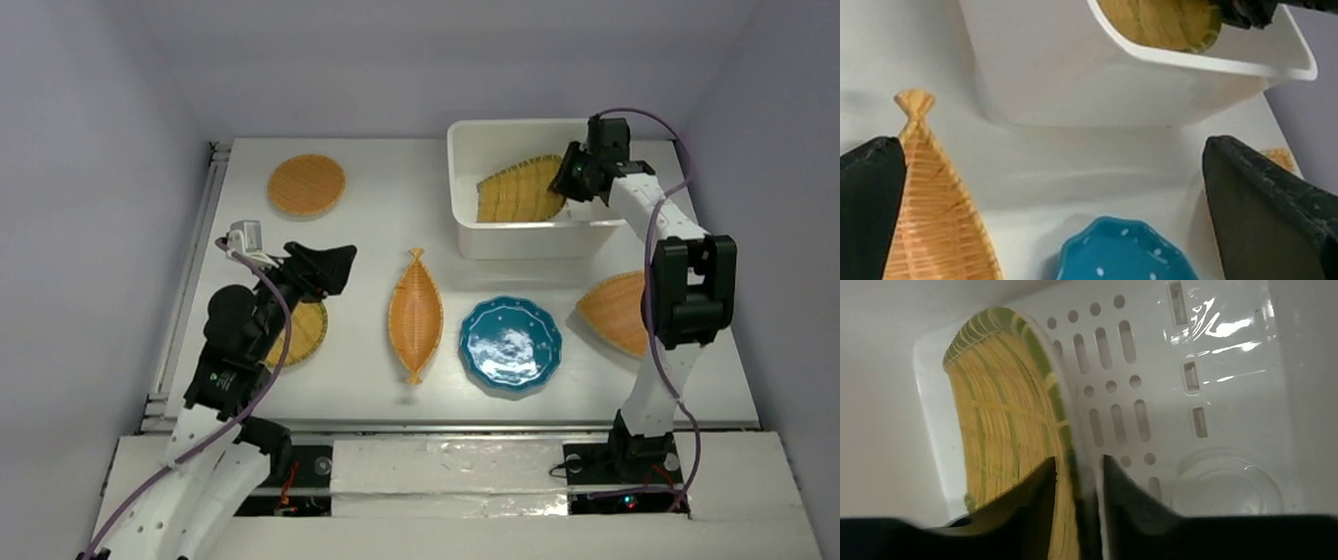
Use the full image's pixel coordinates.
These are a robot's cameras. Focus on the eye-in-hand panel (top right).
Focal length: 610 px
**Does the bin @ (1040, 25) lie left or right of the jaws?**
left

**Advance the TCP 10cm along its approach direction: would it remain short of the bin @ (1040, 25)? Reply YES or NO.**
YES

